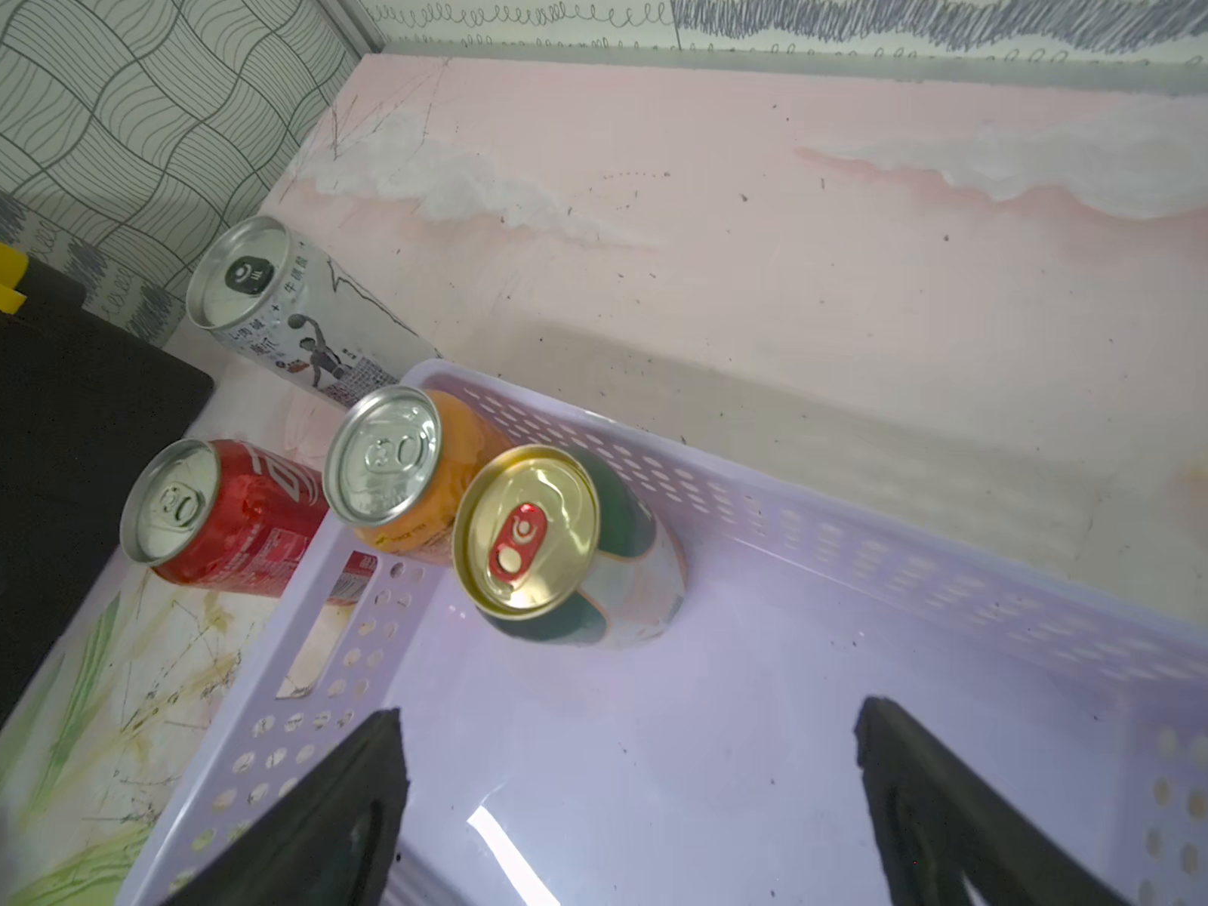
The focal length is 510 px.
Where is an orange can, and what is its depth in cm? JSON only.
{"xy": [411, 448], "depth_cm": 19.5}
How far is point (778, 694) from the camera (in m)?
0.23
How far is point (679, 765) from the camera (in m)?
0.23
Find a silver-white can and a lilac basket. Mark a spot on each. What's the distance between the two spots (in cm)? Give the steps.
Silver-white can: pixel (275, 297), depth ≈ 20.9 cm
Lilac basket: pixel (652, 771), depth ≈ 23.4 cm
Difference in the image plane ≈ 25.2 cm
Depth difference = 23.4 - 20.9 = 2.5 cm
Distance = √(difference in the image plane² + depth difference²) = √(25.2² + 2.5²) = 25.3 cm
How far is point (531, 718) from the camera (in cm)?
25.9
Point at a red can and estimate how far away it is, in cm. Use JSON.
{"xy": [224, 511], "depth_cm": 22.1}
